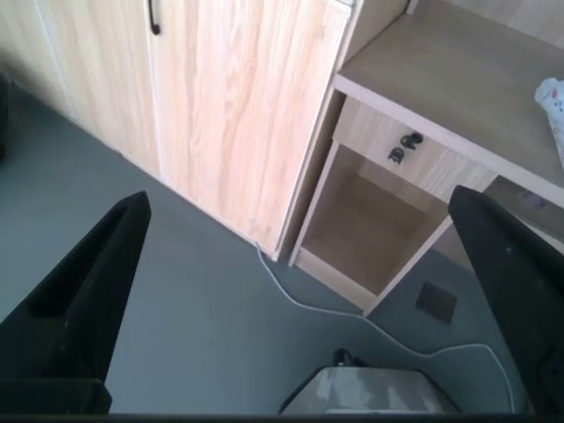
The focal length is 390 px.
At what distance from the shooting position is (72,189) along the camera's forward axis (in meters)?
1.269

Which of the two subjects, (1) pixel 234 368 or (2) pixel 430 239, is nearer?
(2) pixel 430 239

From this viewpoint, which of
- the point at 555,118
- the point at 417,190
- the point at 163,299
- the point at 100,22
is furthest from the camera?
the point at 417,190

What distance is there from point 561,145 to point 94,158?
135.6 cm

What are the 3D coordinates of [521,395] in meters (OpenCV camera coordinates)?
(0.669, 0.517, 1.092)

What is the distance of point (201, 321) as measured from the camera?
107.9 centimetres

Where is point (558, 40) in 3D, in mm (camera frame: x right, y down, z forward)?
(597, -370, 860)

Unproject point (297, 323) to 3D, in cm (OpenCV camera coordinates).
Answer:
(4.4, 33.4, 112.9)

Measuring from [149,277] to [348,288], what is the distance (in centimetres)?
59.5

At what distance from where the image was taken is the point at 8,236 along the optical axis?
112.7 cm

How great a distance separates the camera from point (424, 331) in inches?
45.87

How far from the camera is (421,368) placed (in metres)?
1.096

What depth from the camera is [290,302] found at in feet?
3.818

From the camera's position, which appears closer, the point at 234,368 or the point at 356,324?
the point at 234,368

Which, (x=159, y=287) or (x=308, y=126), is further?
(x=159, y=287)

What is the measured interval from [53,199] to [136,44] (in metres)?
0.641

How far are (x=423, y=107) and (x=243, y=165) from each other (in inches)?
18.03

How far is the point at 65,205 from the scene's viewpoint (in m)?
1.230

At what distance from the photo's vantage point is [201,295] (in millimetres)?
1127

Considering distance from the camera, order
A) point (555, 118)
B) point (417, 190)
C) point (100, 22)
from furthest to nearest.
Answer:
point (417, 190)
point (100, 22)
point (555, 118)

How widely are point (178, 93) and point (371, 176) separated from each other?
2.275 ft

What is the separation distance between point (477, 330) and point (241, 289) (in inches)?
29.05

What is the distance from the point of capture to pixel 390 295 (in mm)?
1220
